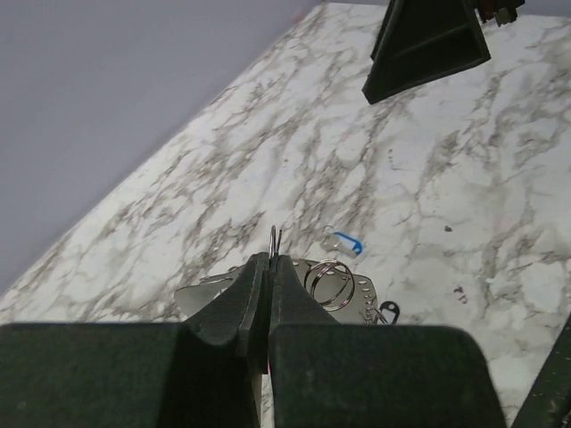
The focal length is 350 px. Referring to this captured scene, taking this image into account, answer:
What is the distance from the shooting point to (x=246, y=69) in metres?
0.800

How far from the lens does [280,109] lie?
2.199ft

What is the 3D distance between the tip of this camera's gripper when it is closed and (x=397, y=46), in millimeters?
162

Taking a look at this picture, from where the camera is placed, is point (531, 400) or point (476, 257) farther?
point (476, 257)

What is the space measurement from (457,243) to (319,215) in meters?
0.181

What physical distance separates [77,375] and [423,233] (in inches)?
17.44

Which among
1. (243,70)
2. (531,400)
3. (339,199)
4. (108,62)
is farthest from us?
(243,70)

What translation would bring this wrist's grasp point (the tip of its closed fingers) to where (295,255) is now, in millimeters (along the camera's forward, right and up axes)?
(325, 17, -31)

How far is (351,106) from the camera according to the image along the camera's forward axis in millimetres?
609

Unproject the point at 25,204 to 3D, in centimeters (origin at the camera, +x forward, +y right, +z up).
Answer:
(60.6, -46.1, 2.4)

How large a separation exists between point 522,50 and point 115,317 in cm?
75.9

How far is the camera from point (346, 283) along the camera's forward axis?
156 millimetres

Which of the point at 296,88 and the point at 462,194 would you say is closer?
the point at 462,194

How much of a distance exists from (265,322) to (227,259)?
0.406m

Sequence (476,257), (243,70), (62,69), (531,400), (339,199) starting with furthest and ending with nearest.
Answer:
(243,70), (62,69), (339,199), (476,257), (531,400)

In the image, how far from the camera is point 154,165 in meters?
0.700

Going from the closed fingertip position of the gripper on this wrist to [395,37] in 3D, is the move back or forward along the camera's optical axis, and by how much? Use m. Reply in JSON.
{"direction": "forward", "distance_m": 0.066}

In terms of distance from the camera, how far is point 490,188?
0.438 meters

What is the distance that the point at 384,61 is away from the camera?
227 millimetres

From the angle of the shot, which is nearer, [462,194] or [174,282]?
[462,194]

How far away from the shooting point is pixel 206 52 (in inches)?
28.66

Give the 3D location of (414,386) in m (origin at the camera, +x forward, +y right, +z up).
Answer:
(0.031, 0.011, -0.015)

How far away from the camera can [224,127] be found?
0.697m

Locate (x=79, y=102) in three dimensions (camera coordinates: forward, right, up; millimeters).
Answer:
(601, -362, 201)

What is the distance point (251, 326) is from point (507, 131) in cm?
52.6

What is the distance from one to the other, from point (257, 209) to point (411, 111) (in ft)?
0.962

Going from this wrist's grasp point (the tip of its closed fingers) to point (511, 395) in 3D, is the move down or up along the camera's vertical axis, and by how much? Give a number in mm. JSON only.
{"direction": "down", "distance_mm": 143}
